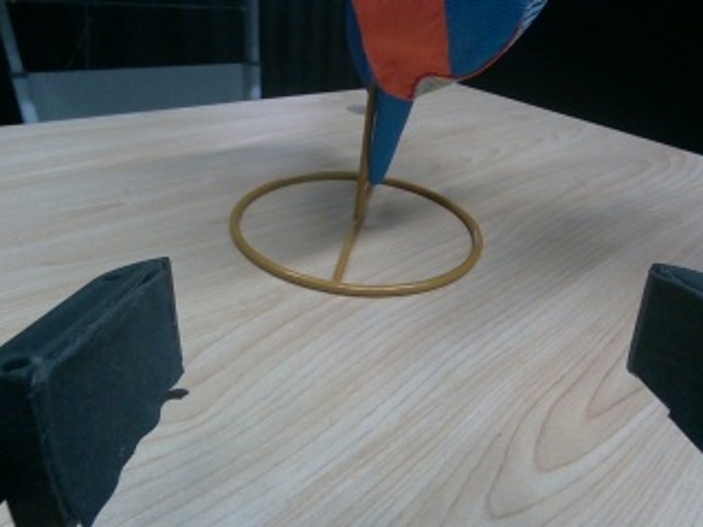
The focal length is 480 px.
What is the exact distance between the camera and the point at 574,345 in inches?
8.91

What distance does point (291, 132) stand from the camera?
0.47 metres

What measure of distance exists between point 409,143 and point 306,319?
29.3cm

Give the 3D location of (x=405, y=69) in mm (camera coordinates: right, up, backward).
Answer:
(28, 99, -242)

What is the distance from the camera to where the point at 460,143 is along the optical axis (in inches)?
19.25

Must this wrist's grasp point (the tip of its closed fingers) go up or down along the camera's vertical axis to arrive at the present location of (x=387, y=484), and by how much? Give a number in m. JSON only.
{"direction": "down", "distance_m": 0.066}

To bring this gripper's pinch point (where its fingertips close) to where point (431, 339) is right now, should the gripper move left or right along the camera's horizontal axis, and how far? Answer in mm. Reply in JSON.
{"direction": "right", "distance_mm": 26}

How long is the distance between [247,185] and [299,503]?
0.828 ft

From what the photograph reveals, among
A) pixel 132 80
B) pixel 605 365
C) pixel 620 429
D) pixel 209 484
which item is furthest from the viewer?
pixel 132 80

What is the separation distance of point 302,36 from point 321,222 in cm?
233.4

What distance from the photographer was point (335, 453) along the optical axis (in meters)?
0.17

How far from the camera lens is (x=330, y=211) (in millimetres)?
329

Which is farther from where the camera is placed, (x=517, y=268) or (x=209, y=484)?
(x=517, y=268)

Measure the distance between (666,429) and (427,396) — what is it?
96 mm

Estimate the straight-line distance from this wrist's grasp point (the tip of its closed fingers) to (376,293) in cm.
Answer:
13.5

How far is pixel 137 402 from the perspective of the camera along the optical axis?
0.08 m

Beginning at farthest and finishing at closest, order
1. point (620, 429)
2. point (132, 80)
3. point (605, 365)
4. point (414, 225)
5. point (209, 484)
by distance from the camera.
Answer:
point (132, 80), point (414, 225), point (605, 365), point (620, 429), point (209, 484)

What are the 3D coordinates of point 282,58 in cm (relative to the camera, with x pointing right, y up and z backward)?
(-34.2, 101.9, -236.5)

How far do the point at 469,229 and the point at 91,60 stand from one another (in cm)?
178.1

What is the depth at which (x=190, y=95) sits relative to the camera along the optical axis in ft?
5.84

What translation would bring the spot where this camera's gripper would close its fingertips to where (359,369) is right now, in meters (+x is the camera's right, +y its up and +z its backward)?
(-0.008, -0.037, -0.089)

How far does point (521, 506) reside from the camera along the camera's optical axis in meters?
0.15

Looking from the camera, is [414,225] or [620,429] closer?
[620,429]

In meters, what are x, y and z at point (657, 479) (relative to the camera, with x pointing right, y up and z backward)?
(0.109, -0.077, -0.167)

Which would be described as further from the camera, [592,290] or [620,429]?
[592,290]

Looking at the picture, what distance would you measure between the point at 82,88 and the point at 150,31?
355 millimetres

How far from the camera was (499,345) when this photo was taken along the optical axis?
223mm
